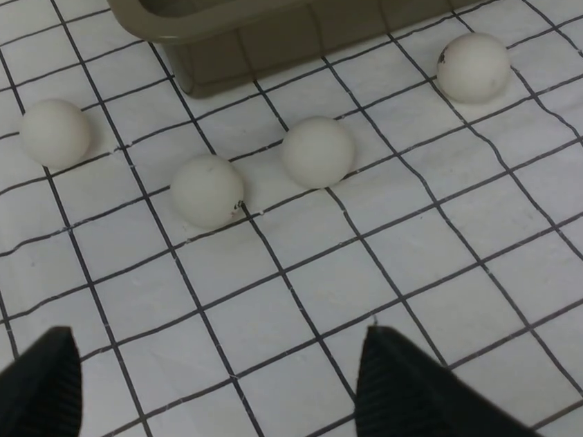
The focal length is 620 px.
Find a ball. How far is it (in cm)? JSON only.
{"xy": [474, 59], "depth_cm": 35.8}
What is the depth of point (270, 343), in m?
0.318
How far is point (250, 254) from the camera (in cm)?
34.3
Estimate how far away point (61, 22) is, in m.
0.445
